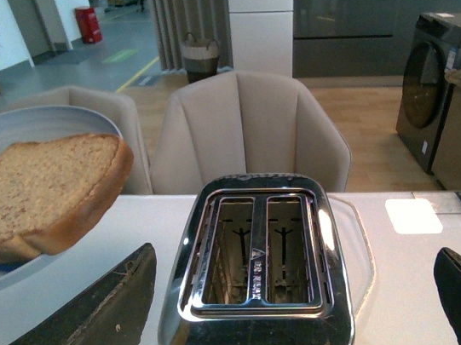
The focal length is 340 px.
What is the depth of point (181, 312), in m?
0.261
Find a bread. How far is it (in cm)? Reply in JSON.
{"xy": [55, 186], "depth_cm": 25.1}
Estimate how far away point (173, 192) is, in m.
0.800
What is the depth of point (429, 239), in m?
0.594
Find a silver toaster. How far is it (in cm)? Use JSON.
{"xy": [258, 307], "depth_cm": 26.1}
